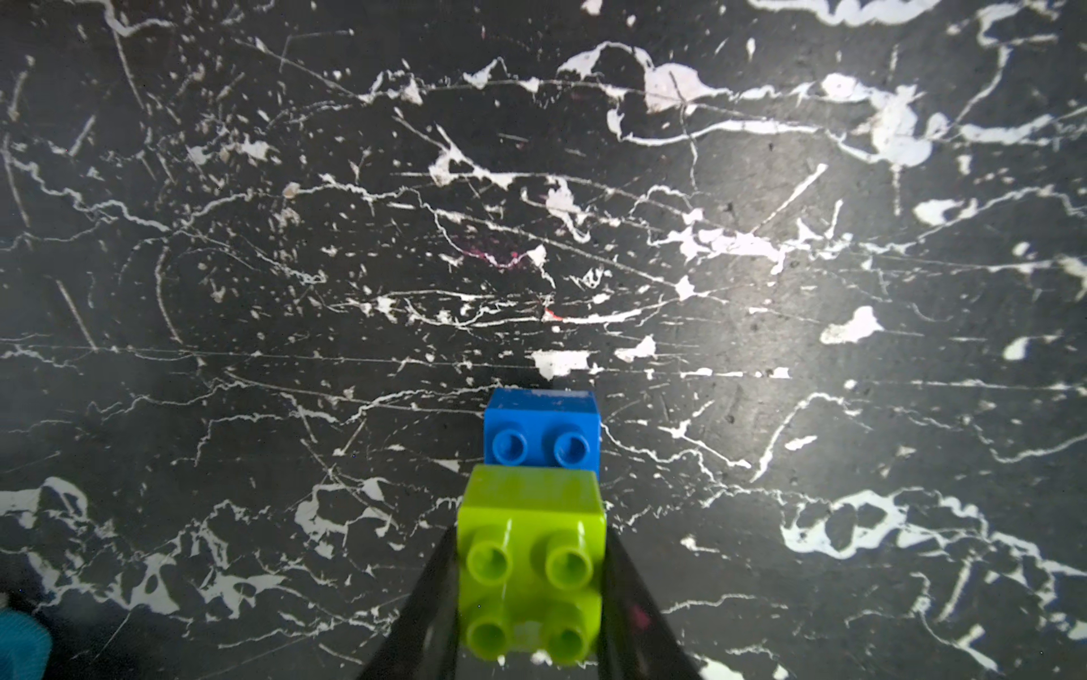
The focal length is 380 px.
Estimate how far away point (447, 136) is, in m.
0.129
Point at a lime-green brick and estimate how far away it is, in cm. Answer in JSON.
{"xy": [530, 518], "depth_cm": 8.1}
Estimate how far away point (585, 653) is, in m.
0.079
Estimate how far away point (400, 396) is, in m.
0.144
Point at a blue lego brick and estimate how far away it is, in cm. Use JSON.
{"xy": [541, 426], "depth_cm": 10.1}
